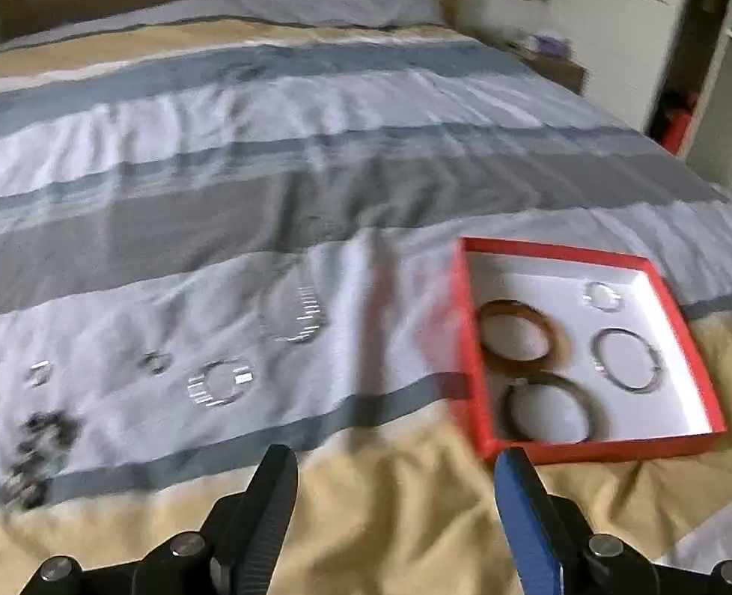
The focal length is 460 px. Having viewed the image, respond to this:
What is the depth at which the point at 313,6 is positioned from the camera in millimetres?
1310

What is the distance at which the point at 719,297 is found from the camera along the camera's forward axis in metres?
0.418

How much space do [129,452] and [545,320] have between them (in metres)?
0.345

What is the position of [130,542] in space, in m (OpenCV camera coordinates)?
(-0.148, 0.145, 0.227)

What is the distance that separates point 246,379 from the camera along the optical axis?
32.3 cm

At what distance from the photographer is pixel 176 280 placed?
39.5cm

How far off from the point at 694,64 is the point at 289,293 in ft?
5.913

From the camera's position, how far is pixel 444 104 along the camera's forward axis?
2.525ft

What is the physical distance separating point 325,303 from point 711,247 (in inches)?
20.03

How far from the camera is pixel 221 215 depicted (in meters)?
0.471

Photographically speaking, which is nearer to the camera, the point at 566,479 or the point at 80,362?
the point at 566,479

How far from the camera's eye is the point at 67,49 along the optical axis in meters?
1.018

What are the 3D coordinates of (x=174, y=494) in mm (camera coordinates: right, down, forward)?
(-123, 122, 256)

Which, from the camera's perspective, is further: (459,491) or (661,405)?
(661,405)

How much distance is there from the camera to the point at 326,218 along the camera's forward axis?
0.477 m

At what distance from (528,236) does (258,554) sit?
45.1cm

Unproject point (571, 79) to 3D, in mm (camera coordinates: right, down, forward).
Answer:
(848, -945, 1666)

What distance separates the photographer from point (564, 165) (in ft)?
2.021

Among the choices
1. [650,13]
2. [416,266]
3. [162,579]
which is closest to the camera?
[162,579]

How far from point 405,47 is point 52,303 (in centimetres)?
109.1

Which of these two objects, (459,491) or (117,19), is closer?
(459,491)

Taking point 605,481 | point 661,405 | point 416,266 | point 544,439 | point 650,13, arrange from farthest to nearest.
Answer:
point 650,13 → point 416,266 → point 661,405 → point 544,439 → point 605,481

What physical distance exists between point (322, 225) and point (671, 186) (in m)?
0.556
